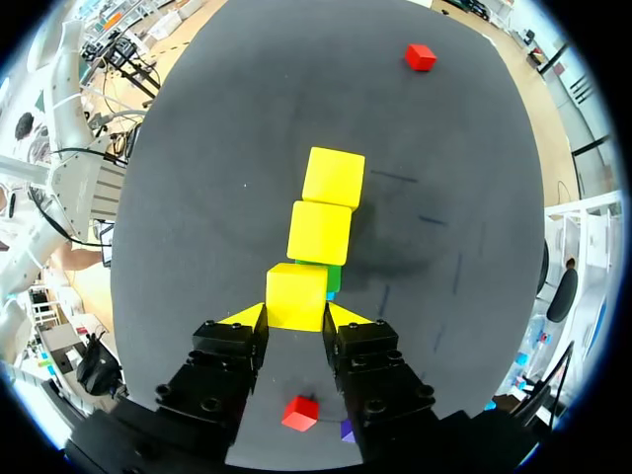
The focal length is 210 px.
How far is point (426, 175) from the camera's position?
18.6 cm

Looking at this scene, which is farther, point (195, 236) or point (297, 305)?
point (195, 236)

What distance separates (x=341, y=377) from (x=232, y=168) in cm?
20.9

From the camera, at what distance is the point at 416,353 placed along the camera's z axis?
17.6 centimetres

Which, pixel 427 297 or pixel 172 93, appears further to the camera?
pixel 172 93

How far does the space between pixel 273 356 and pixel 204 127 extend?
0.913 ft

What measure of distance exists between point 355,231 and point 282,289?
11.5 centimetres

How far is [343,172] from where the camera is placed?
10.7 cm

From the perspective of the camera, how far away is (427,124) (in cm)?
18.8

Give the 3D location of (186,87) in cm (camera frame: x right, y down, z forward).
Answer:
(-17.5, -21.6, 22.8)

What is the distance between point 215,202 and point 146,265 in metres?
0.14

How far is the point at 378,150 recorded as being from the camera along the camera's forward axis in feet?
0.63

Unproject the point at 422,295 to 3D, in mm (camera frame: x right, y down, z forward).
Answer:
(124, 69, 180)

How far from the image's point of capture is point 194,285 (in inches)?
8.13

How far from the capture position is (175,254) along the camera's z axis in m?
0.21

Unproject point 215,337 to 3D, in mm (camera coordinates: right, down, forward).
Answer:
(-31, 39, 64)

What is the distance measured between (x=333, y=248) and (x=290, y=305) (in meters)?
0.04

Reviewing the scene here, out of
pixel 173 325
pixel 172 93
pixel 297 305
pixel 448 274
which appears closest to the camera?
pixel 297 305

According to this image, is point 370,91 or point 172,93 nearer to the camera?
point 370,91

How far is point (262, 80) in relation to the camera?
0.698ft

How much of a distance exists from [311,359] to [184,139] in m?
0.30

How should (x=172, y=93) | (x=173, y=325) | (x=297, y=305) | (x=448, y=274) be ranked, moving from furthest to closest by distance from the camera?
(x=172, y=93) → (x=173, y=325) → (x=448, y=274) → (x=297, y=305)

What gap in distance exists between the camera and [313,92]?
0.20 m
